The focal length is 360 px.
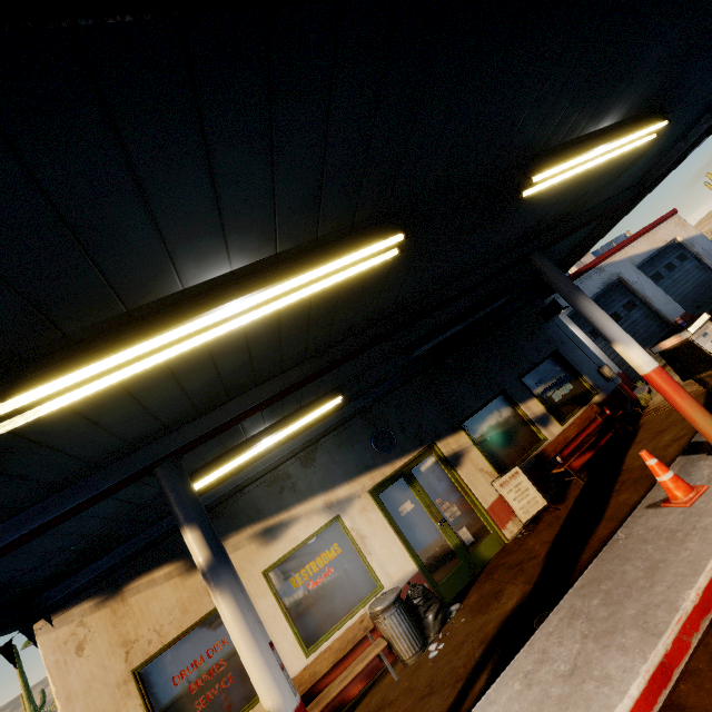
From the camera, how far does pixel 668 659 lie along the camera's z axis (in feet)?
9.89

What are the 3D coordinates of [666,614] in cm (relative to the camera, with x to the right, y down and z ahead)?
(287, 239, 329)

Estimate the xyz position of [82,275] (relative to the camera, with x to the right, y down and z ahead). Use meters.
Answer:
(-1.34, -0.39, 1.74)

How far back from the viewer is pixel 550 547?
20.4 ft

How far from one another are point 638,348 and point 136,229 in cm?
649

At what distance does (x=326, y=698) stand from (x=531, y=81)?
8.10m

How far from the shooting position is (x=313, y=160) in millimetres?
2016

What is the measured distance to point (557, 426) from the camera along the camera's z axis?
29.5ft

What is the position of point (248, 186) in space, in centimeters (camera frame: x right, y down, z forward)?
(-57, -90, 190)

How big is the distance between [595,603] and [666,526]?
1360 mm

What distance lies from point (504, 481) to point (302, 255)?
720 cm

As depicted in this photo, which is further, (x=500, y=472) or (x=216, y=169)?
(x=500, y=472)

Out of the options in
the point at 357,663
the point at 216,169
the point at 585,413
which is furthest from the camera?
the point at 585,413

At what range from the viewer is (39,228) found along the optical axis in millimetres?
1465

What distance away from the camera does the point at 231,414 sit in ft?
12.9

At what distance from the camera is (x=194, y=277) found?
2189 millimetres

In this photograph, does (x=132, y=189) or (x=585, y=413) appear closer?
(x=132, y=189)

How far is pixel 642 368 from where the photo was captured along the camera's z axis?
536 centimetres

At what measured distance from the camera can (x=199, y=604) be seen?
6.22m

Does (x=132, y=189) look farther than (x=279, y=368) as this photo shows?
No

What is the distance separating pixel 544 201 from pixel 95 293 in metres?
5.35

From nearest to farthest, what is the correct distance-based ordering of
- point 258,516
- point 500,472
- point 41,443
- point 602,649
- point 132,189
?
point 132,189, point 41,443, point 602,649, point 258,516, point 500,472

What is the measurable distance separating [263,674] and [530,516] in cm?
632
